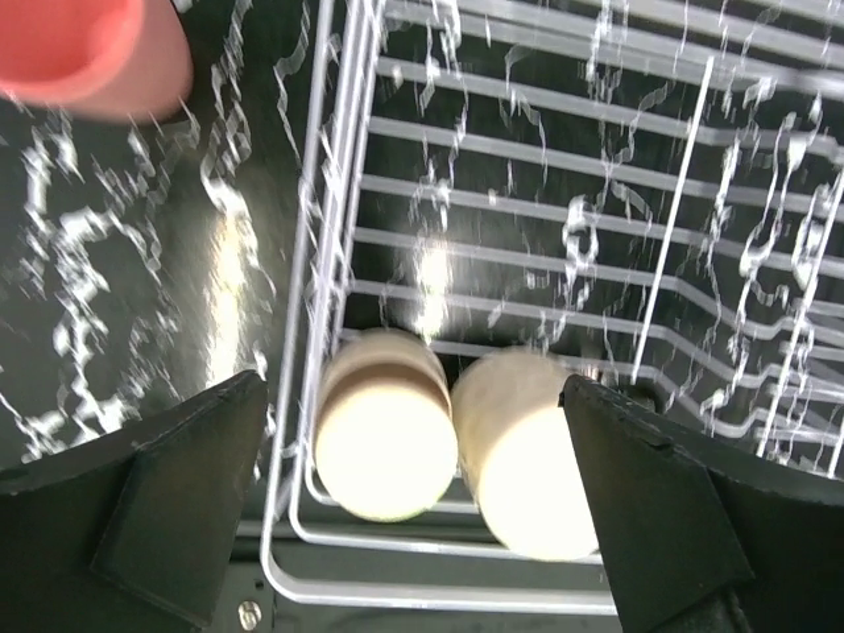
To keep a napkin apart from the smooth pink tumbler at [110, 60], which side of the photo, left or right, should it be placed on? Right
Is the gripper's horizontal pixel coordinate smaller or larger than the smooth pink tumbler at [110, 60]'s, when x is measured from the left edge of the camera image? Larger
